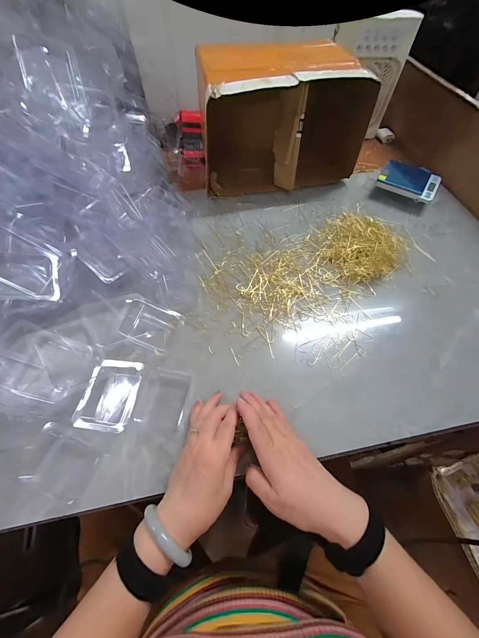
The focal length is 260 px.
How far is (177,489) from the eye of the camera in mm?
285

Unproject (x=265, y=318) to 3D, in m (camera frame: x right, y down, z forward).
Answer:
(0.044, 0.000, 0.445)

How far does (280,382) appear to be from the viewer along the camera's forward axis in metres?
0.389

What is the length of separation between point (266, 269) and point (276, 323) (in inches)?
4.61

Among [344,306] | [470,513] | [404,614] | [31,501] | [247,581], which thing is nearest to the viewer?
[404,614]

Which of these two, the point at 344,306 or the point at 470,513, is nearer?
the point at 344,306

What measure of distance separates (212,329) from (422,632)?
1.279 ft

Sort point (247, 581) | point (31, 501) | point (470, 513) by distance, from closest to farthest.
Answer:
point (31, 501) < point (247, 581) < point (470, 513)

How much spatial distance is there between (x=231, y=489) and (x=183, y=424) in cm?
10.0

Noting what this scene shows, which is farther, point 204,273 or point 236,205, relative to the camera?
point 236,205

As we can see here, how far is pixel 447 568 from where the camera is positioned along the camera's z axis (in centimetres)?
39.9

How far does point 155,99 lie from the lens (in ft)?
2.356

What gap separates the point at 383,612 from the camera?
0.819ft

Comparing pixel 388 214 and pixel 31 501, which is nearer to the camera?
pixel 31 501

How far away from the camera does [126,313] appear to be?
16.01 inches

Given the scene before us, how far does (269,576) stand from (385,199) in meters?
0.769

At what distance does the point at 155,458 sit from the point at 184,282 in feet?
0.934

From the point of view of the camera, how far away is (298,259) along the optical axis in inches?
20.31

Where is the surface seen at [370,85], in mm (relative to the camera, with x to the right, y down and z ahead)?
(250, -448, 504)

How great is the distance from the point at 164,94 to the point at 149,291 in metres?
0.624

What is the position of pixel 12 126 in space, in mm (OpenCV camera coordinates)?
(-330, -280, 382)

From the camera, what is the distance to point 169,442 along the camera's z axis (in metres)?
0.344

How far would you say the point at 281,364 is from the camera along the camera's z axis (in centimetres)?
40.3
